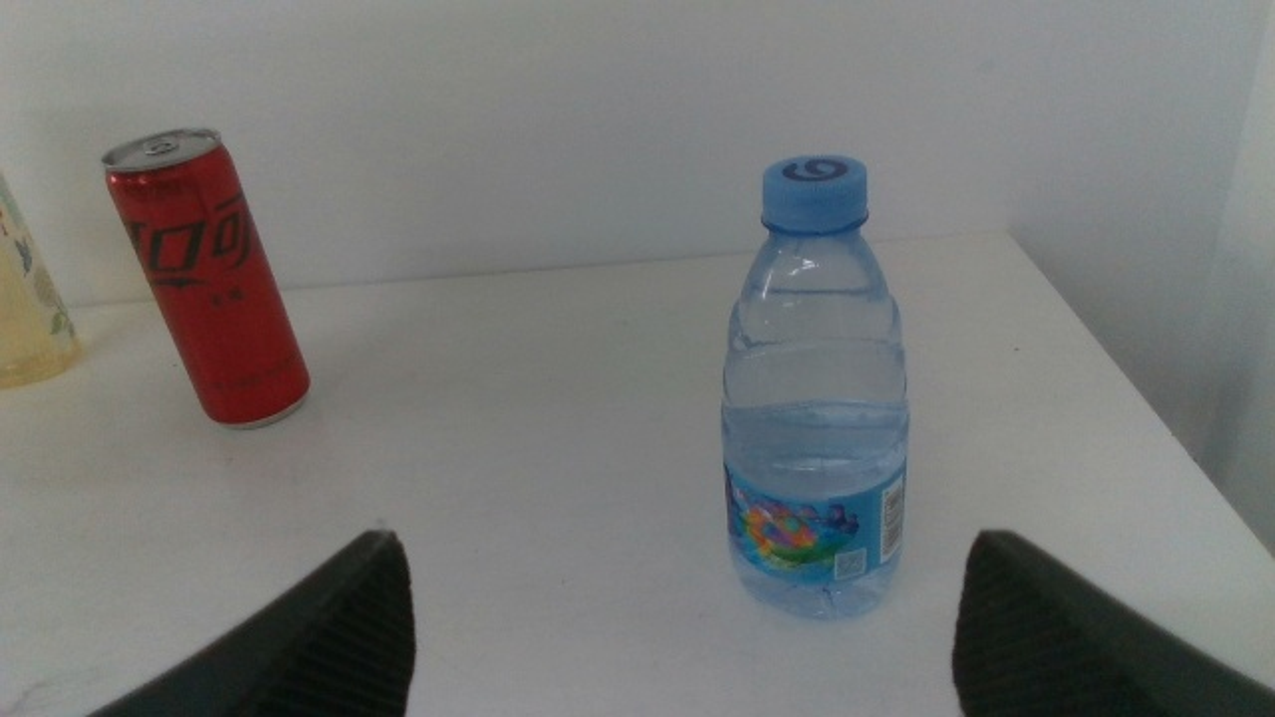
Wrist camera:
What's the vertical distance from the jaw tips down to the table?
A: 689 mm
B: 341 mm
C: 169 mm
C: 169 mm

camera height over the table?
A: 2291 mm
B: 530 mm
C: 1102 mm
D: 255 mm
D: 255 mm

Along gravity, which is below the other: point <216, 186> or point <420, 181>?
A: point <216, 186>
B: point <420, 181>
B: point <420, 181>

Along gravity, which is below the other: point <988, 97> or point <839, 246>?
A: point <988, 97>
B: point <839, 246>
A: point <988, 97>

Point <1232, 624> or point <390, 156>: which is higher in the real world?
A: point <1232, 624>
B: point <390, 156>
B: point <390, 156>

